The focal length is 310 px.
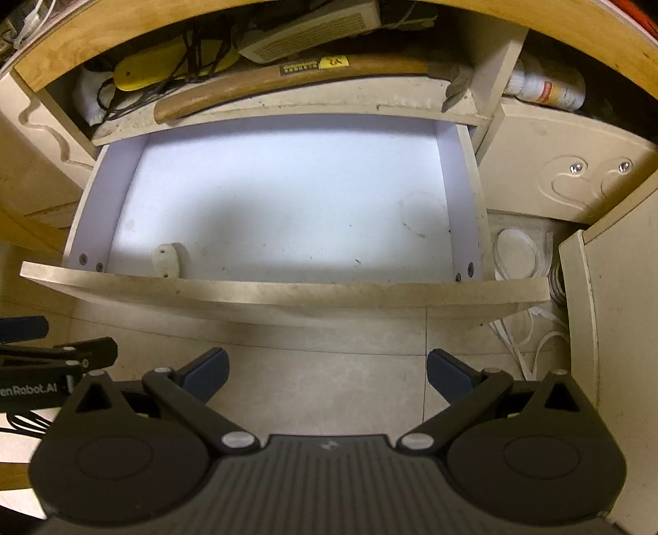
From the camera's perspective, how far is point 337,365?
36.4 centimetres

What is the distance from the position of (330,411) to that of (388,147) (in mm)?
323

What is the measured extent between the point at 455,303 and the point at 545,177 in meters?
0.224

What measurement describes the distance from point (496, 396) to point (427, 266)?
23.1 centimetres

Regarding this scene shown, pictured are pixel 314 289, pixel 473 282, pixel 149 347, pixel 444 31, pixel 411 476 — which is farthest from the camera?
pixel 149 347

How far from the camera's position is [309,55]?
26.4cm

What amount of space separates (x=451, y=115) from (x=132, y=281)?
12.43 inches

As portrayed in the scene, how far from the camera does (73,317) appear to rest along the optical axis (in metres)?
0.407

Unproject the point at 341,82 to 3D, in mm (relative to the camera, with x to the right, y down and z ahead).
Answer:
(14, -191, 253)

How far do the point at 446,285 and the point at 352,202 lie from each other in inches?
6.51

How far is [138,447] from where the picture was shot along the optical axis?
46mm

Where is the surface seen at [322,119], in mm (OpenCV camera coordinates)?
(-6, -201, 346)

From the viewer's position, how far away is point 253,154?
1.106 ft

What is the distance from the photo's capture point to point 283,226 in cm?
30.9

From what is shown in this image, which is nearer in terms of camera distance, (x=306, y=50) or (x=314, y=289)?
(x=314, y=289)

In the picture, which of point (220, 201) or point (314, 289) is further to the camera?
point (220, 201)

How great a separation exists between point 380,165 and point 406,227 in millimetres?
81

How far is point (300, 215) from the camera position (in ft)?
1.021

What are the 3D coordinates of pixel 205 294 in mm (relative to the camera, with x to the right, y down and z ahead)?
(-87, 10, 206)

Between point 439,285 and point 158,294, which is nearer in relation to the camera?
point 439,285

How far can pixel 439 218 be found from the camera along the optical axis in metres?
0.302

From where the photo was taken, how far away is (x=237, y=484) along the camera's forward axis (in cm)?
4.2

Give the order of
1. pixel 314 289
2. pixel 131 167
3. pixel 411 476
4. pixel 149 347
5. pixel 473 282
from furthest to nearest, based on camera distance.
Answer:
pixel 149 347, pixel 131 167, pixel 314 289, pixel 473 282, pixel 411 476
